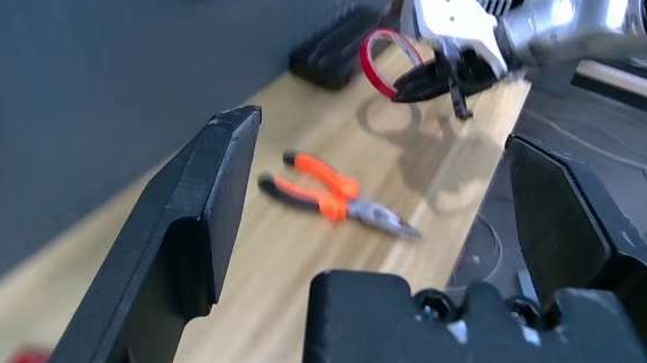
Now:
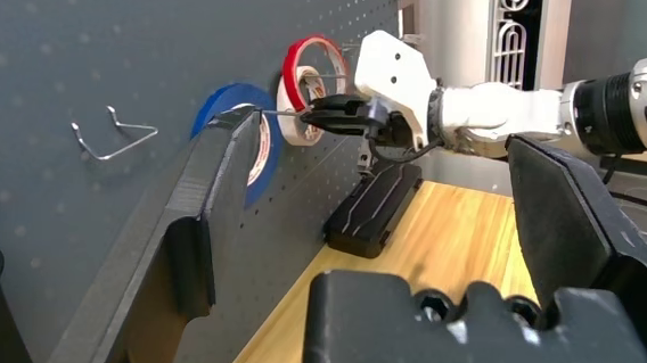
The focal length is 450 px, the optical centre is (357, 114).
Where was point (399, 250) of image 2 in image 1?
[361, 91]
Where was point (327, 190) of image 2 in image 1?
[298, 11]
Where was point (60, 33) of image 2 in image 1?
out of view
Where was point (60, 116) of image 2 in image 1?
out of view
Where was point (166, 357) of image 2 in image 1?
on the gripper
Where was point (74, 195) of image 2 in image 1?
out of view
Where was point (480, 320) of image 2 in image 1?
on the gripper
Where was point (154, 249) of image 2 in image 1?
on the gripper
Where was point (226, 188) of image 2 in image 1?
on the gripper
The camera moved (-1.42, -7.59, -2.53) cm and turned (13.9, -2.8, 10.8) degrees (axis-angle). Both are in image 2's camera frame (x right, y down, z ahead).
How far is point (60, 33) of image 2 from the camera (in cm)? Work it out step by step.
Match in image 1: out of view, so can't triangulate
Depth ≈ 27.6 cm
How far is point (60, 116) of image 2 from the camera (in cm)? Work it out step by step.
Match in image 1: out of view, so can't triangulate
Depth ≈ 27.8 cm
